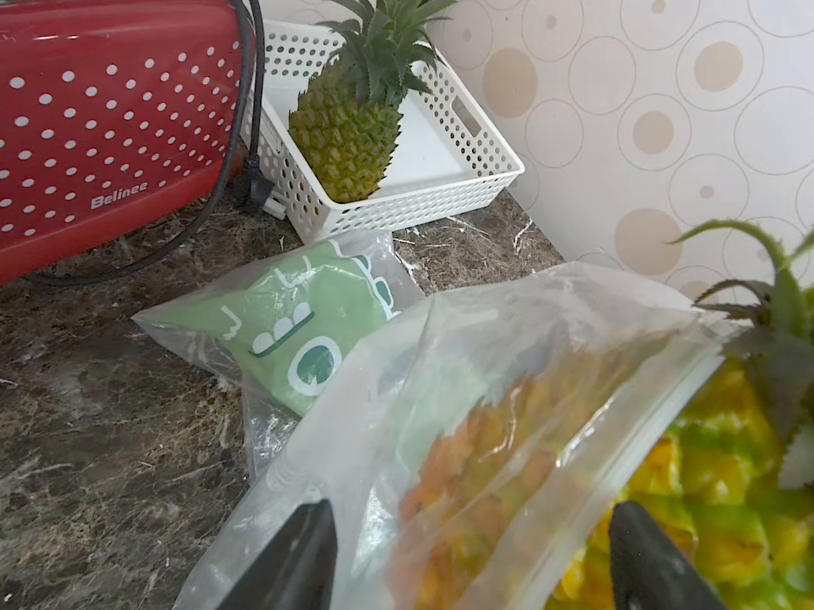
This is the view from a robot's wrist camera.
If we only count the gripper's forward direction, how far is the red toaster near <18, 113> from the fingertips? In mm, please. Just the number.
201

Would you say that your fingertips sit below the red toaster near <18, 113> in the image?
yes

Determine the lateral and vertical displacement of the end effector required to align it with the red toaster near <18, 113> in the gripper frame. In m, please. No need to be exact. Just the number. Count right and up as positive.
(-0.25, 0.04)

